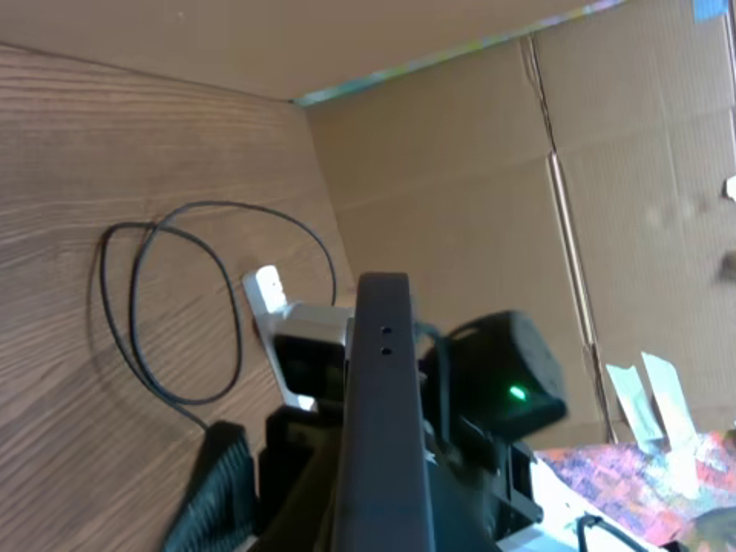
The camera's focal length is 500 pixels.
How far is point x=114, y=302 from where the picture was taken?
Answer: 46.2 cm.
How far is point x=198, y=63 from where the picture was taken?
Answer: 59.5 cm.
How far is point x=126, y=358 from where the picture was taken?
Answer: 43.6 cm.
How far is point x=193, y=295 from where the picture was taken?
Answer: 56.7 cm.
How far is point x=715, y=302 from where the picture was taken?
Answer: 88.2 cm.
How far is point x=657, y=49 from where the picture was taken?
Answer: 81.3 cm.
